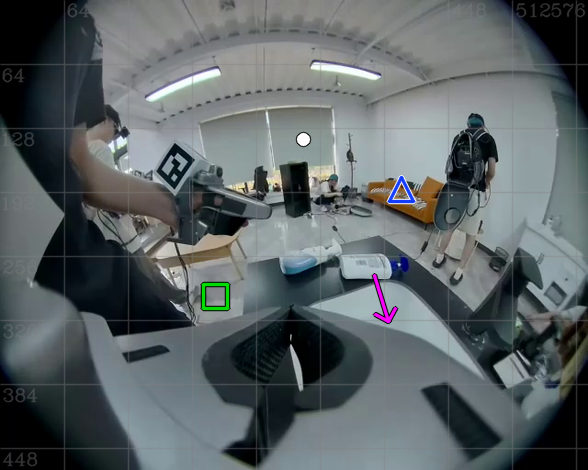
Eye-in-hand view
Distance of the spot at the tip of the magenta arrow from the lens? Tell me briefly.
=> 0.26 m.
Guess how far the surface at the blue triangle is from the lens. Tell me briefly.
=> It's about 2.53 m away.
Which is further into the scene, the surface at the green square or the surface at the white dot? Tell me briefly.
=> The surface at the white dot, it's more distant.
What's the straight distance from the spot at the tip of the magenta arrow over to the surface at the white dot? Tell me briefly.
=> Approximately 3.99 m.
